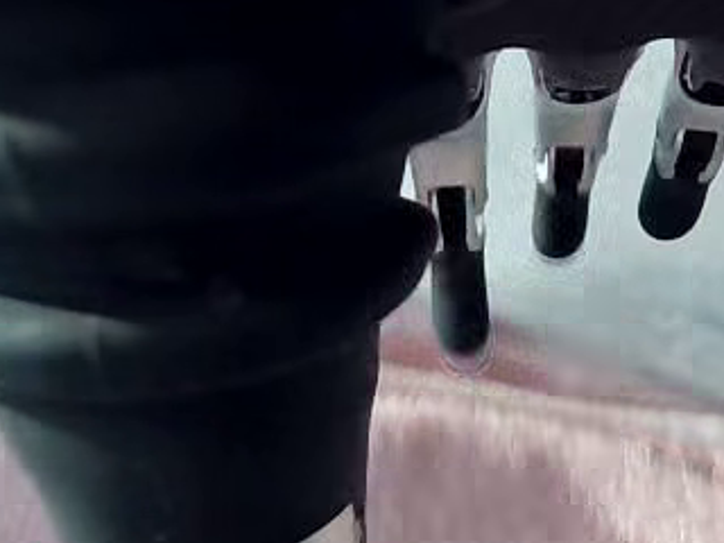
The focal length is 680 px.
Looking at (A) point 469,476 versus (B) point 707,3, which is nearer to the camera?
(B) point 707,3

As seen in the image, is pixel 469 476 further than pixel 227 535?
Yes

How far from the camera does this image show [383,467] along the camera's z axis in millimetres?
185

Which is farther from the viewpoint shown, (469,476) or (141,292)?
(469,476)

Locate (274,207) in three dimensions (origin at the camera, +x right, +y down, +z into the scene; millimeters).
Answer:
(-6, -4, 52)

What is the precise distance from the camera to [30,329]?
0.054m

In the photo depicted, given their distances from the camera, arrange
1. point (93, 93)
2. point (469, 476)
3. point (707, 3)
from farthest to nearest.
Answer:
point (469, 476) > point (707, 3) > point (93, 93)

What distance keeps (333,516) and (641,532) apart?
13.8 centimetres

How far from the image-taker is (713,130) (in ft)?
0.419

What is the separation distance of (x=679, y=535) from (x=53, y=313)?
169 millimetres

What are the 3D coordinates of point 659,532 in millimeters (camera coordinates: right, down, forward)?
(80, 69, 167)

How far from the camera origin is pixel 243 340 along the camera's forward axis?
5.3 centimetres

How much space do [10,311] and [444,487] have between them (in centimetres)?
14.4

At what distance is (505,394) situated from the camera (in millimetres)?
183

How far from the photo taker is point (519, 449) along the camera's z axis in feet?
0.587

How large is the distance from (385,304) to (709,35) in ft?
0.177

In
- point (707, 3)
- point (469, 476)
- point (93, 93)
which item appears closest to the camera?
point (93, 93)

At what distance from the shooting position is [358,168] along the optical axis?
0.054 meters

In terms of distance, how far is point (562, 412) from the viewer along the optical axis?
0.180 meters

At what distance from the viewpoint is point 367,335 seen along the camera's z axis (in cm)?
6.2

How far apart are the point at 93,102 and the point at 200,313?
0.049 feet

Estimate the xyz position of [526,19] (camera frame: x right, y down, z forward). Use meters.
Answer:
(0.017, -0.025, 0.072)

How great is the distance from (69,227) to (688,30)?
0.069m
